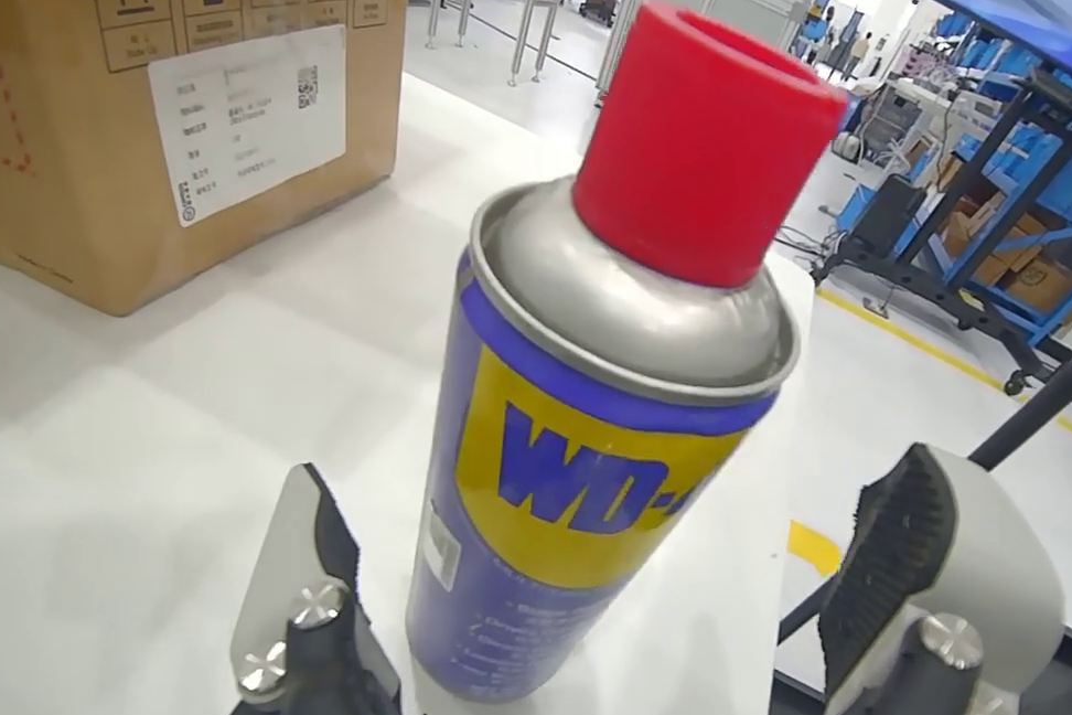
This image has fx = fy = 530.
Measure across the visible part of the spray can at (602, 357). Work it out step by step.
Real span ≈ 5.5 cm
Edges: (467, 249), (727, 456)
Span in pixels = √((727 - 467)² + (456 - 249)²) = 332 px
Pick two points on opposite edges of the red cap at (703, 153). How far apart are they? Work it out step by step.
Real span ≈ 3.0 cm
Edges: (604, 106), (796, 198)
Span in pixels = √((796 - 604)² + (198 - 106)²) = 213 px
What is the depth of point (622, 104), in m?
0.070
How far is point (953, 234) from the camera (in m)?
2.646
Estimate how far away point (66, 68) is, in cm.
16.6
